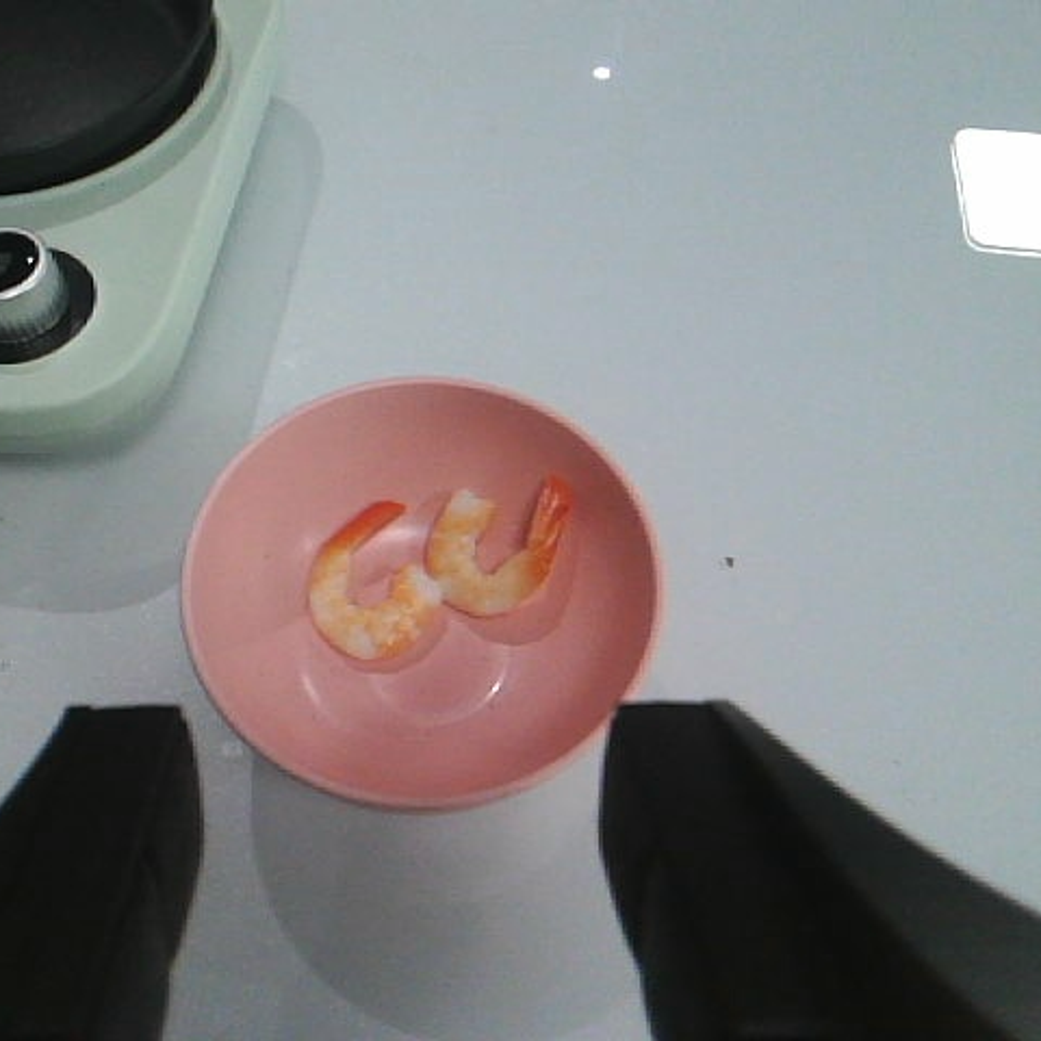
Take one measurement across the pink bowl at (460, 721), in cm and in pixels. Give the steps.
Real size ≈ 13.3 cm
Opposite edges: (183, 594), (658, 594)
Size in the image = 658 - 183 = 475 px
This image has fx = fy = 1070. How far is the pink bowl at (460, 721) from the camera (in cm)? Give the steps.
Distance = focal length * real size / size in the image = 1070 * 13.3 / 475 = 30.0 cm
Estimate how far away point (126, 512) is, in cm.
38.2
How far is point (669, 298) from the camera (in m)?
0.424
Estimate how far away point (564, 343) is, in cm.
41.4
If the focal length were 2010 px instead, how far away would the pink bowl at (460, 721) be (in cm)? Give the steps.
Distance = focal length * real size / size in the image = 2010 * 13.3 / 475 = 56.3 cm
